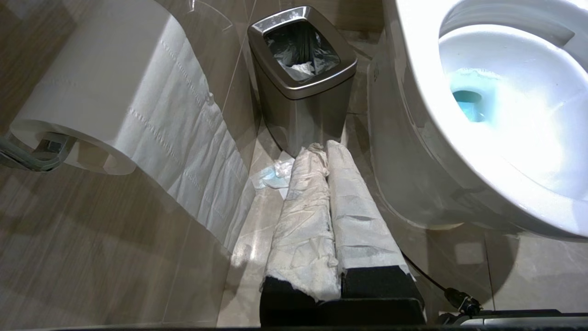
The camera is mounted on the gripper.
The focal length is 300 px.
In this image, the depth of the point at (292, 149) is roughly 798 mm.
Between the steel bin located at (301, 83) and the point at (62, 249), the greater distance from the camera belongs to the steel bin located at (301, 83).
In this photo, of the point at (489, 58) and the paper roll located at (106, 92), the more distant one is the point at (489, 58).
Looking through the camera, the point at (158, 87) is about 199 mm away.
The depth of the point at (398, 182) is 647 mm.
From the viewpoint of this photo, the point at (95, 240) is 285 mm away.
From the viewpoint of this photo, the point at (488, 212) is 390 mm away.
